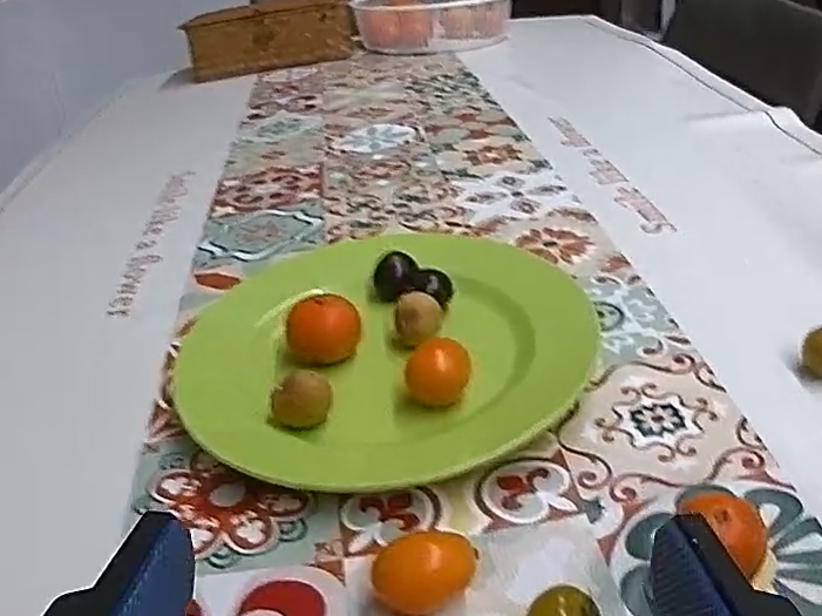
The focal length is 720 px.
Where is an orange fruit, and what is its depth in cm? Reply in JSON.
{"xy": [420, 569], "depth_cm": 23.7}
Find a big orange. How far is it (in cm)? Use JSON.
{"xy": [733, 516], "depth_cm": 22.7}
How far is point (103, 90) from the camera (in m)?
1.880
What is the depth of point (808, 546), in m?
0.248
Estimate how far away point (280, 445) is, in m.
0.314
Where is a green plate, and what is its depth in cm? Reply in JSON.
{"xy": [524, 320], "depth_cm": 38.2}
